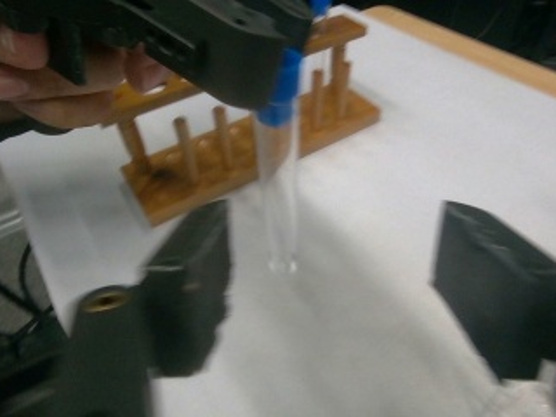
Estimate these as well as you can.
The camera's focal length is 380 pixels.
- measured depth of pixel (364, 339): 23 cm
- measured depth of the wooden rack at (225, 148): 30 cm
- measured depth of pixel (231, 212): 30 cm
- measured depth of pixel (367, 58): 47 cm
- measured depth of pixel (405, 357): 22 cm
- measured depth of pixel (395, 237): 28 cm
